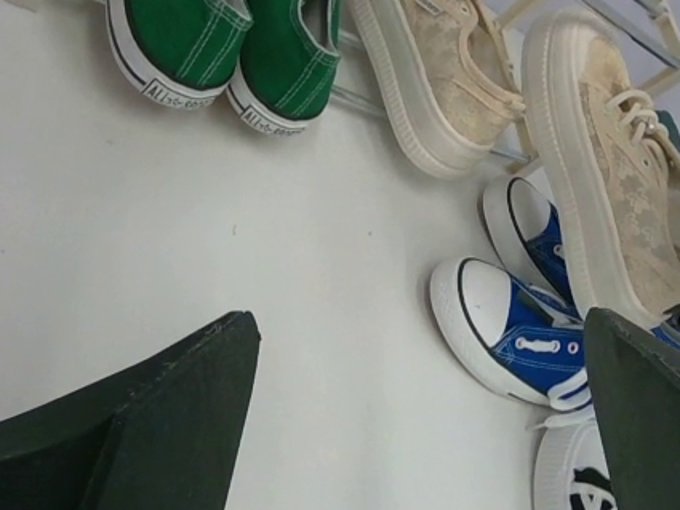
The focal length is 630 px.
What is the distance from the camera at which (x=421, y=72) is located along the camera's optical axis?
460 millimetres

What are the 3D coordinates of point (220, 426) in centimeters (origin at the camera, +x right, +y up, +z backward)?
(-2.3, -3.3, -12.6)

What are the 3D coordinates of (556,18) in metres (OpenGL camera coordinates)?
(0.160, 0.176, -0.444)

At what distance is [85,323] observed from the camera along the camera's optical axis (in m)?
0.327

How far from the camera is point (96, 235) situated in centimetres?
34.8

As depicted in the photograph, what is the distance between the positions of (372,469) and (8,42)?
322mm

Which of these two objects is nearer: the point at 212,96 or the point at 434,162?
the point at 212,96

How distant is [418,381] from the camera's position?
436mm

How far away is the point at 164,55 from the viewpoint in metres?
0.339

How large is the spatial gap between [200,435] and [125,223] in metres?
0.267

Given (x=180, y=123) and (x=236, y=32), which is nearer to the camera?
(x=236, y=32)

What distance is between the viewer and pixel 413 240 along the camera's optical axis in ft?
1.614

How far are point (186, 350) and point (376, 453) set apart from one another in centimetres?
30.0

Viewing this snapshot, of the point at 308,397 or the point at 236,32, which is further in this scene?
the point at 308,397

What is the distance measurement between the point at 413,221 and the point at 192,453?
0.402m

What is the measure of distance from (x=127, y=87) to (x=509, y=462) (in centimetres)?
36.8

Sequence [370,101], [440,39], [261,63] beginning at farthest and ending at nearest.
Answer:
[370,101], [440,39], [261,63]

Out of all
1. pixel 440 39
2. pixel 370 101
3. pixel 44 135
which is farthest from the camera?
pixel 370 101

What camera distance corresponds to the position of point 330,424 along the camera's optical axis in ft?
1.258

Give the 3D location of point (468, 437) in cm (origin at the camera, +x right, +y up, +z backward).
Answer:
(9.2, -13.1, -44.2)

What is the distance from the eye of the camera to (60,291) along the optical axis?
1.071ft

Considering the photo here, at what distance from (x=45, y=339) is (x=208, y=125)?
0.174 meters

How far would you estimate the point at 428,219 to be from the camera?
513 millimetres
